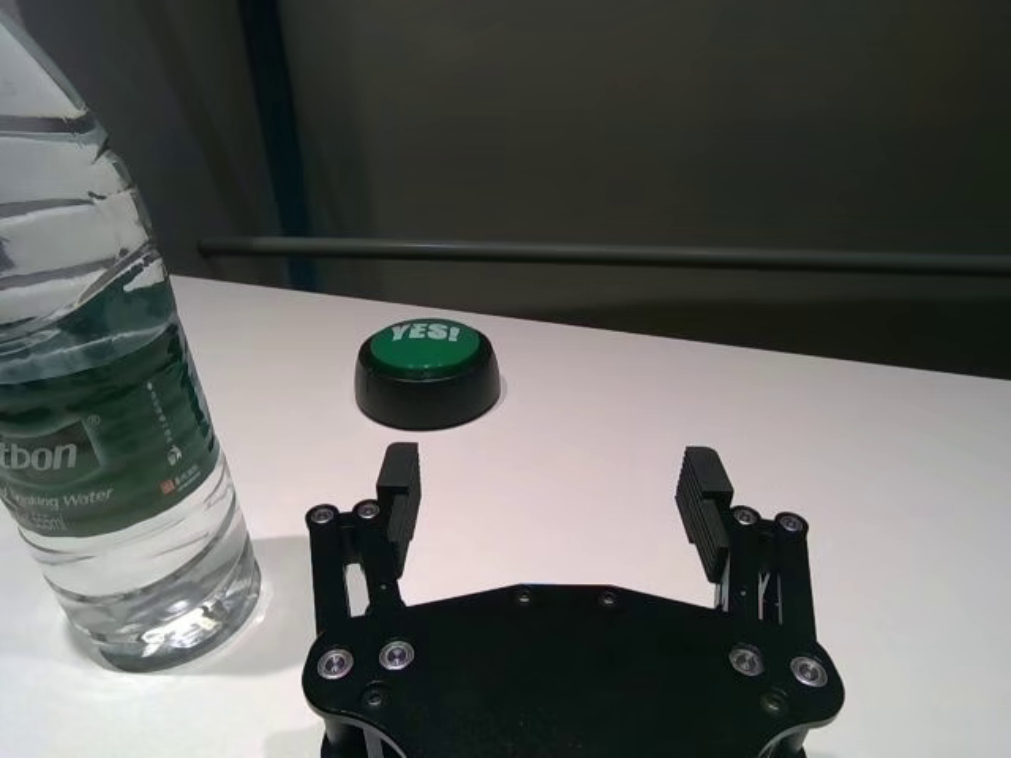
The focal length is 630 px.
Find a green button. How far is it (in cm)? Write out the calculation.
Pixel: (408, 346)
Edges: (370, 345), (479, 345)
Size in pixels = 479 - 370 = 109 px
Real size: about 6.3 cm
Depth = focal length * real size / size in pixels = 630 * 6.3 / 109 = 36.4 cm
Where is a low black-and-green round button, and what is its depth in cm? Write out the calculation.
Pixel: (427, 371)
Edges: (356, 374), (498, 374)
Size in pixels = 498 - 356 = 142 px
Real size: about 8.2 cm
Depth = focal length * real size / size in pixels = 630 * 8.2 / 142 = 36.4 cm
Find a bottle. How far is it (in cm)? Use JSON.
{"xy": [117, 490], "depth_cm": 17.9}
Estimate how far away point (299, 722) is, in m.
0.205
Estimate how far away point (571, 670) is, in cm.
10.0
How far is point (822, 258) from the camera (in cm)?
73.2
